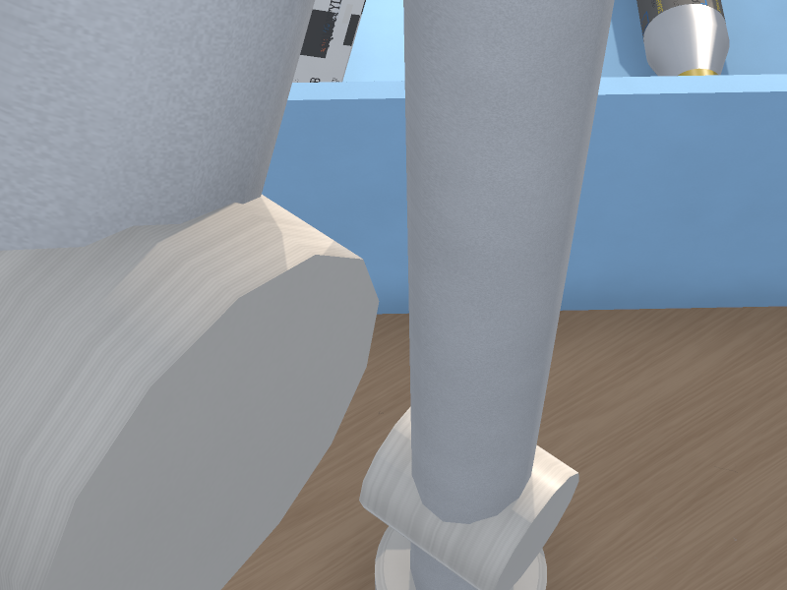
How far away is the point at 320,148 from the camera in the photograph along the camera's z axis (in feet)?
1.87

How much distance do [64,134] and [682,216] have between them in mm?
517

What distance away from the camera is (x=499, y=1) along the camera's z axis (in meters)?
0.25

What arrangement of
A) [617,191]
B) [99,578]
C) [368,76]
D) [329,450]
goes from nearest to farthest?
[99,578]
[617,191]
[329,450]
[368,76]

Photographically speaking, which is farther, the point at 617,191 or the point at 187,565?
the point at 617,191

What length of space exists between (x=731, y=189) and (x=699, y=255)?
0.05m

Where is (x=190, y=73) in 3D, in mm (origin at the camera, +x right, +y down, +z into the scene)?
(-20, -22, 131)

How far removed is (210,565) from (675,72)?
61.4 centimetres

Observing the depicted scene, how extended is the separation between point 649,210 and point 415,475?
207 mm

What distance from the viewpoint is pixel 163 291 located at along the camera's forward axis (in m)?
0.13

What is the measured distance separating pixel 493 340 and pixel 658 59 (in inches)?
16.77

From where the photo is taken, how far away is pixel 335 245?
6.01 inches

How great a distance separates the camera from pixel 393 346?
0.68 metres

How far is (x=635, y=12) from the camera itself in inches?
31.46

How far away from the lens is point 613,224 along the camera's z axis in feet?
2.04

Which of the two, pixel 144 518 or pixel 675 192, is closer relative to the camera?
pixel 144 518

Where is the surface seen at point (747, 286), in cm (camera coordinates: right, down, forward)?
(18.2, -0.4, 67.0)

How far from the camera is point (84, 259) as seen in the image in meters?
0.13

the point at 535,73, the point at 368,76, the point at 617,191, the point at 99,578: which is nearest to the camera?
the point at 99,578

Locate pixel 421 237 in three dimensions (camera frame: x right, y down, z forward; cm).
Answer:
(0.7, -1.5, 33.4)

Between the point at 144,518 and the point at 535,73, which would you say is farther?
the point at 535,73

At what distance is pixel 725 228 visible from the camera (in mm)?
626

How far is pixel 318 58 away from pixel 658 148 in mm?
176
